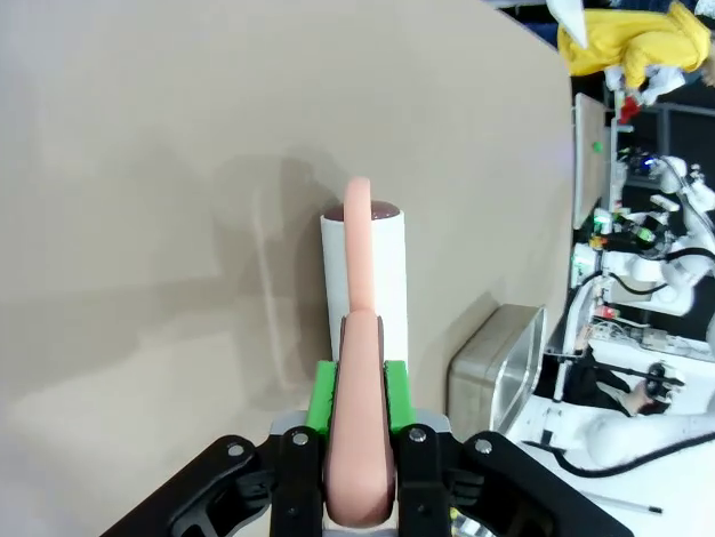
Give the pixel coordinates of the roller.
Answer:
(364,275)

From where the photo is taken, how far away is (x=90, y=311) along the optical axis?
0.438 ft

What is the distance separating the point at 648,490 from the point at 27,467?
10.450 ft

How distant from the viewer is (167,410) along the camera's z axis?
0.164 meters

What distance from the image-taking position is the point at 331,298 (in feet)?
0.713

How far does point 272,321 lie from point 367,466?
124 millimetres

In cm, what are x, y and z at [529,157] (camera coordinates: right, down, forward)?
(24.0, -15.6, 53.2)

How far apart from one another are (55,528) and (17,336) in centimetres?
8.8

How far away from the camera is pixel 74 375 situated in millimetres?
129

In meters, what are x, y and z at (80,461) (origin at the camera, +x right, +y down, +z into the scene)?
(-0.113, 0.078, 0.130)

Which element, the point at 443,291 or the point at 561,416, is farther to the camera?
the point at 561,416

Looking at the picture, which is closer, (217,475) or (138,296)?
(217,475)

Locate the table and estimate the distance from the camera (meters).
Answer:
[141, 167], 0.142 meters

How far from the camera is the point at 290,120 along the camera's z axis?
7.81 inches

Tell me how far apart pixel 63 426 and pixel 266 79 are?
178mm

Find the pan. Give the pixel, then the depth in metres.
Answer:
(499, 366), 0.362 metres

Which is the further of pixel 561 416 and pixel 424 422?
pixel 561 416

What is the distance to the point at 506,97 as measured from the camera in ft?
1.432

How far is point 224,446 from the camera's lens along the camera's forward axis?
0.327ft

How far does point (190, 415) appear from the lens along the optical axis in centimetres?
17.4
